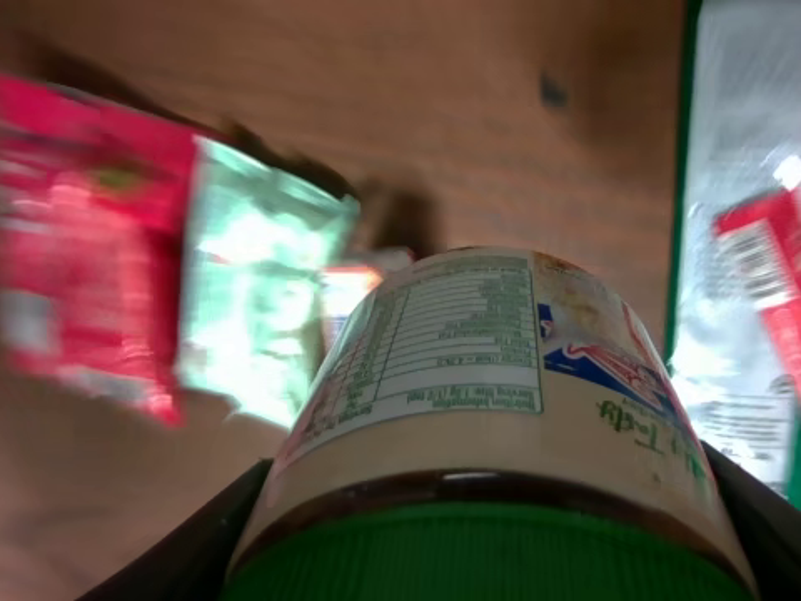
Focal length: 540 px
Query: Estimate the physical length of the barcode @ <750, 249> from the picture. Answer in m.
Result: My estimate is 0.03 metres.
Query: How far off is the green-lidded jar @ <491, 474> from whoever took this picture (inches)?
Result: Around 2 inches.
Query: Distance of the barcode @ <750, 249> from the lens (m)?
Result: Roughly 0.21 metres from the viewpoint.
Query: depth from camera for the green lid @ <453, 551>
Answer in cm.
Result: Somewhere near 5 centimetres.
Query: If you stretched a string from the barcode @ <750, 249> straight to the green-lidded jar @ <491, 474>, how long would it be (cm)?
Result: About 19 centimetres apart.
